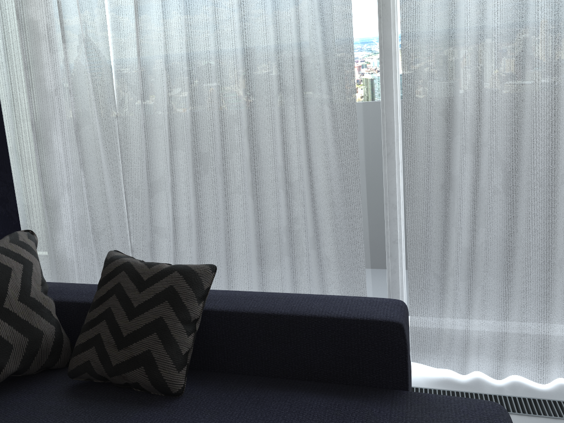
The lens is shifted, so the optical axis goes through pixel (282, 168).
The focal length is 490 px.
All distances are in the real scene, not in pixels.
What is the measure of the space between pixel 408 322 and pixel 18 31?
222 centimetres

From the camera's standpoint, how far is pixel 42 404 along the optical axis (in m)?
1.38

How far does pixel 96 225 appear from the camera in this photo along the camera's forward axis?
2.35 metres

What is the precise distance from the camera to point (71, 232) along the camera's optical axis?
242 centimetres

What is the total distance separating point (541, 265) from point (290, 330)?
1010 mm

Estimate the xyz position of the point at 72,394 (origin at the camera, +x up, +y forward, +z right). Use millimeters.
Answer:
(-664, 1426, -613)

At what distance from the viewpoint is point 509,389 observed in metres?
1.86

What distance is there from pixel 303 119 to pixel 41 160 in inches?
52.2

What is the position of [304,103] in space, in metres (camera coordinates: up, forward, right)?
(0.26, 1.97, 0.09)

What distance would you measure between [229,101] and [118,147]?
599 mm

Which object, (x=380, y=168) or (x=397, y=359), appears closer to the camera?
(x=397, y=359)

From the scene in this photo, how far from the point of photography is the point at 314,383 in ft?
4.75

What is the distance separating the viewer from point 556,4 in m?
1.68

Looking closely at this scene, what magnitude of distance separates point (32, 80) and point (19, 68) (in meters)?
0.15

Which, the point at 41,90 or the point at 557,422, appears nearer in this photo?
the point at 557,422

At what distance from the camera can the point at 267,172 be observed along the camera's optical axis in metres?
2.12

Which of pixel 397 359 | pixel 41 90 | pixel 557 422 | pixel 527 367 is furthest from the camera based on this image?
pixel 41 90

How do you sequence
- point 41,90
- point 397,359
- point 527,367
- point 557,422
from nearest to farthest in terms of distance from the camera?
point 397,359 → point 557,422 → point 527,367 → point 41,90

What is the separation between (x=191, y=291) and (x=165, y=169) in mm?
914

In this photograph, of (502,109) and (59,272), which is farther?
(59,272)

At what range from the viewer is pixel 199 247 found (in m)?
2.21

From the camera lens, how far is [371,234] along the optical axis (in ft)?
7.00

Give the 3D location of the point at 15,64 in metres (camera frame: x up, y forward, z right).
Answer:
(0.51, 2.39, -1.31)
